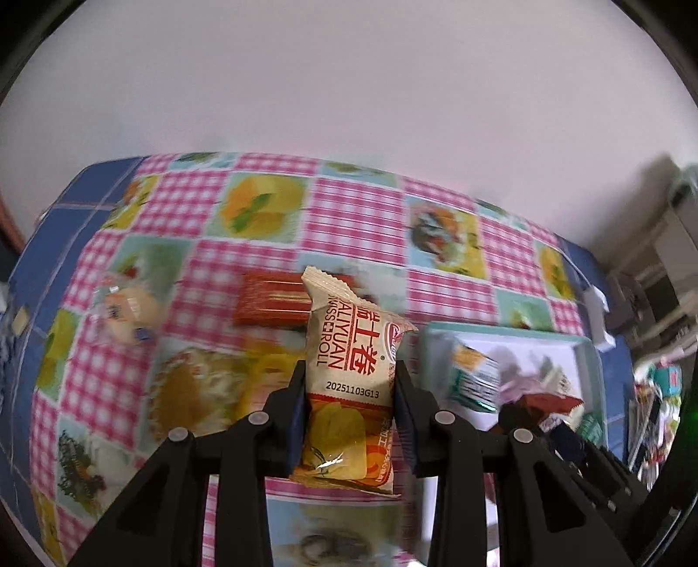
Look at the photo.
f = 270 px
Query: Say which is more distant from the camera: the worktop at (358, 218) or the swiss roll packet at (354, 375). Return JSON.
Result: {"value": "worktop"}
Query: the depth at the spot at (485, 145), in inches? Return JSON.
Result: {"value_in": 12.3}
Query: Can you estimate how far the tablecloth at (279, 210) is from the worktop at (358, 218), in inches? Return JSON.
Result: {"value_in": 3.9}
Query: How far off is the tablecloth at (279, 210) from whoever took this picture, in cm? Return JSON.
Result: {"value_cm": 31.0}
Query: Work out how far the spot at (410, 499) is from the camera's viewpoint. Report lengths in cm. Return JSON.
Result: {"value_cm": 18.5}
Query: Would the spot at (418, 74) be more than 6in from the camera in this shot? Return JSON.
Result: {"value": true}
